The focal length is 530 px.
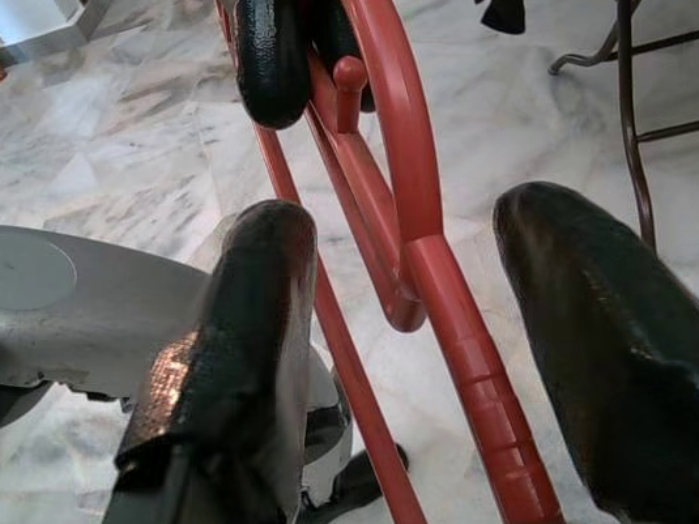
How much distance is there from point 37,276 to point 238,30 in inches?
8.57

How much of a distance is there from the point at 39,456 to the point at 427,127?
124.9cm

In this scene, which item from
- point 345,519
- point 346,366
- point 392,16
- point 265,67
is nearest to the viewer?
point 392,16

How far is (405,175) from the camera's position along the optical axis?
82 millimetres

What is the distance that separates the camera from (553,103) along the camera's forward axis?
3.866 feet

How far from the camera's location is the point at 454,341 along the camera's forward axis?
0.075 meters

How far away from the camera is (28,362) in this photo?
0.894 feet

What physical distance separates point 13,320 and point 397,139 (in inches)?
10.00

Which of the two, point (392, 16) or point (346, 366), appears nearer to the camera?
point (392, 16)

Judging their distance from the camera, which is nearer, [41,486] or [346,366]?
[346,366]

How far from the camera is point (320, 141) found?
0.430 ft

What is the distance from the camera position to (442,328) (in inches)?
3.03

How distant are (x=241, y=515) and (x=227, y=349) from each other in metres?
0.022

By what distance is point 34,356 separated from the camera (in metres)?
0.272

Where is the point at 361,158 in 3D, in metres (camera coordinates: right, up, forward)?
(0.003, 0.023, 0.114)

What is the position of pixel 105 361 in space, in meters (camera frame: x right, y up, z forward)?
(-0.134, -0.054, 0.291)

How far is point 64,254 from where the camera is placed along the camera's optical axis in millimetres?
293

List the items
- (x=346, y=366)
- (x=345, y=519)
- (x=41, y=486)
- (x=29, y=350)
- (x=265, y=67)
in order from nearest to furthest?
1. (x=265, y=67)
2. (x=346, y=366)
3. (x=29, y=350)
4. (x=345, y=519)
5. (x=41, y=486)

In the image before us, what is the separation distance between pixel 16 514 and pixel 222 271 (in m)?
1.220

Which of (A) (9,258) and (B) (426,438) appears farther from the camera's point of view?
(B) (426,438)

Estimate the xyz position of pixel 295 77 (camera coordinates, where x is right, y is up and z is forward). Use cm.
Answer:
(-1.2, 4.3, 12.2)

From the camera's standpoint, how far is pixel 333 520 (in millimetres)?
793
